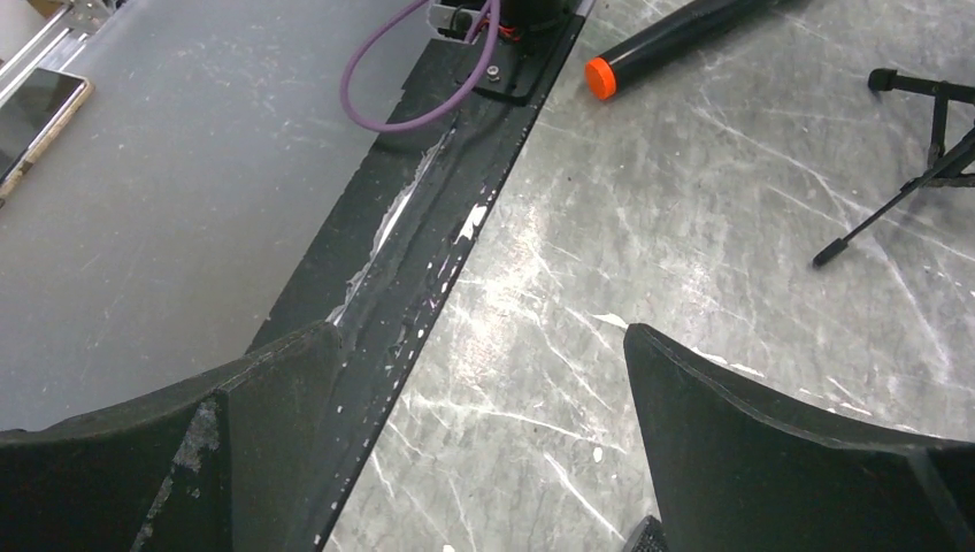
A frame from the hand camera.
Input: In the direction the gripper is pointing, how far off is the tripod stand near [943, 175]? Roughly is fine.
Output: 18 centimetres
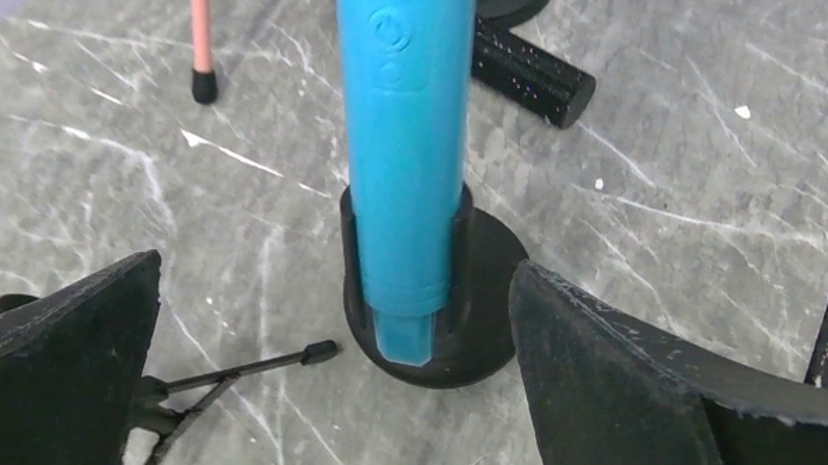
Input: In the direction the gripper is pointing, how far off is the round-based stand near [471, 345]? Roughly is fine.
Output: 7 centimetres
